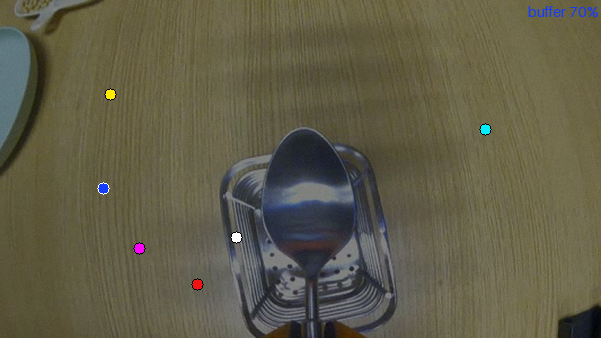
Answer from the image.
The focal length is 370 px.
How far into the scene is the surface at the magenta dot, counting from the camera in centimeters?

27.6

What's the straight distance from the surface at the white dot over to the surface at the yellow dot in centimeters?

19.4

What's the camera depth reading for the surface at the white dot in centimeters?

25.5

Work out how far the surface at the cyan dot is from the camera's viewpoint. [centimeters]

27.9

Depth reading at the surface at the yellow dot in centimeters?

30.5

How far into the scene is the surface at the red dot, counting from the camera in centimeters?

26.9

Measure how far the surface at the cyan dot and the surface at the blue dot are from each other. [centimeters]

32.9

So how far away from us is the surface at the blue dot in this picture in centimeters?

28.8

